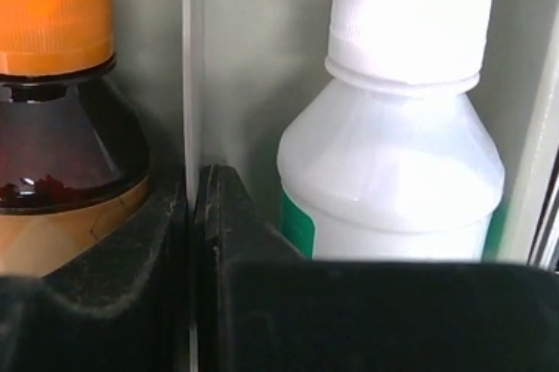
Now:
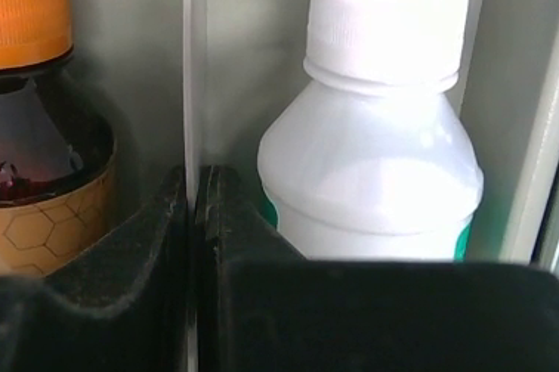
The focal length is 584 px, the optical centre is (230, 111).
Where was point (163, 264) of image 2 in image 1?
on the gripper
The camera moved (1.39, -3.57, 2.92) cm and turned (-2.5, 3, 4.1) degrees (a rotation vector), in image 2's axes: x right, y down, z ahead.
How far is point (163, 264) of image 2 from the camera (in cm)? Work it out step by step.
Same point in image 1: it moves with the camera, so can't triangulate
Estimated depth ≈ 8.6 cm
